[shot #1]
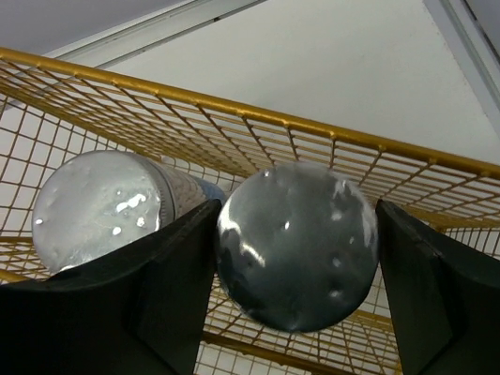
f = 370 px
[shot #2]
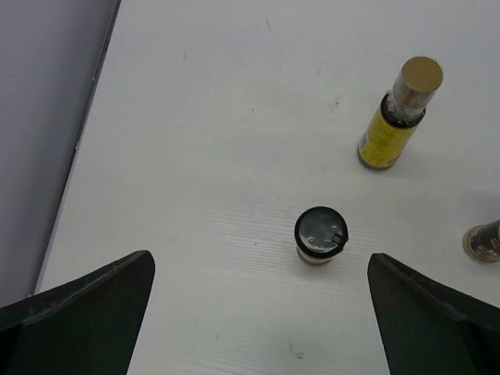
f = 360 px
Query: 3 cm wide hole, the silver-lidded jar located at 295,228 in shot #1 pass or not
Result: no
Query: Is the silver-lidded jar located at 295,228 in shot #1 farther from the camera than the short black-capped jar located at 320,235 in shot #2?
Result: no
